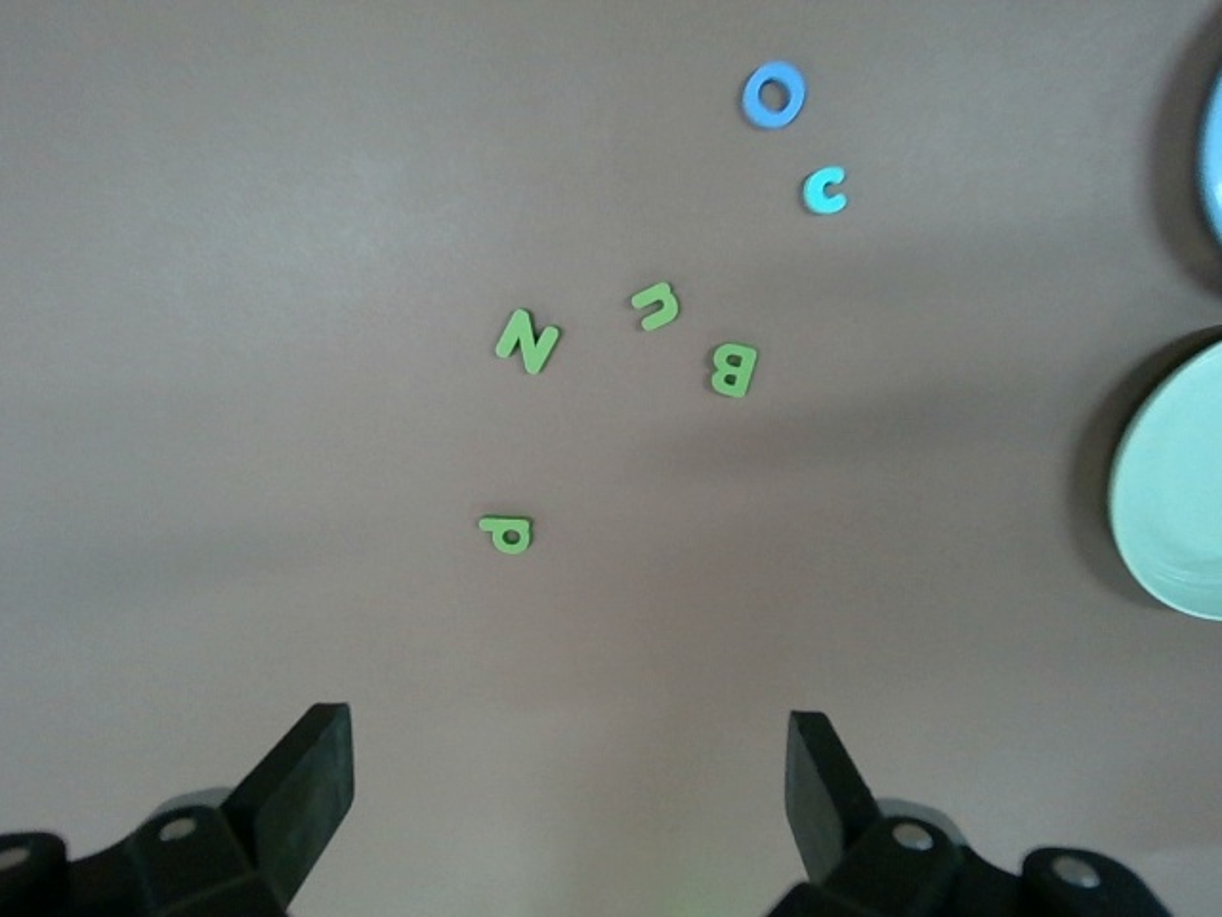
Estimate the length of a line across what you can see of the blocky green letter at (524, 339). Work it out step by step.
Real size: about 3.1 cm
Edges: (504, 328), (549, 354)
Size in the image = sqrt((549 - 504)^2 + (354 - 328)^2) = 52 px
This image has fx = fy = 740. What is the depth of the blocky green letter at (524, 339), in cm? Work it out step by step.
Distance from the camera = focal length * real size / size in the image = 740 * 3.1 / 52 = 44.1 cm
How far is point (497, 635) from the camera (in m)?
0.511
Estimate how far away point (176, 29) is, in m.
0.403
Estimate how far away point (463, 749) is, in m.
0.537
